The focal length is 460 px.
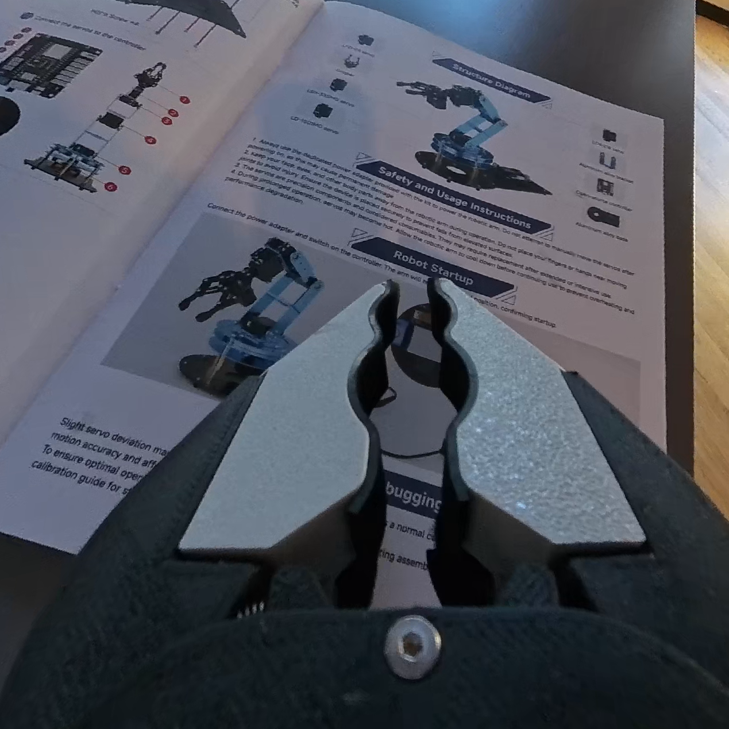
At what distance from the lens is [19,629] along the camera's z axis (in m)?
0.136

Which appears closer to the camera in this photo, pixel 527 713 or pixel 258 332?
pixel 527 713

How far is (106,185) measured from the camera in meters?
0.179

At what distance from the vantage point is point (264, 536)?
0.230 feet

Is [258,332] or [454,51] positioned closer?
[258,332]

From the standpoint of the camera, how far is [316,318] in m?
0.174

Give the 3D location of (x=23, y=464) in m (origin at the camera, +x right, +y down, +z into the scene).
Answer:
(-0.095, 0.027, 0.148)

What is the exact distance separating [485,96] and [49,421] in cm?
24.1

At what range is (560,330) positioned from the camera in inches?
7.16

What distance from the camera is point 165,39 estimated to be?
207 mm

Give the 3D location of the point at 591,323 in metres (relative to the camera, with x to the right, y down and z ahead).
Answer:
(0.097, -0.019, 0.184)

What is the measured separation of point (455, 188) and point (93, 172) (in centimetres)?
14.5

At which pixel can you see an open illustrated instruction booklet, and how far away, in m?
[239,155], 0.199 m

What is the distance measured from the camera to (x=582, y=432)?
7.9 centimetres

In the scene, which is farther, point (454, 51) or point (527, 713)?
point (454, 51)

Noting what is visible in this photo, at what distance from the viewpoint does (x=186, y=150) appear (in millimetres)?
195

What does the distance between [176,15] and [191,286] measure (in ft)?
0.466

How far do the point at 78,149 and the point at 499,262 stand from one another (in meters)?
0.169
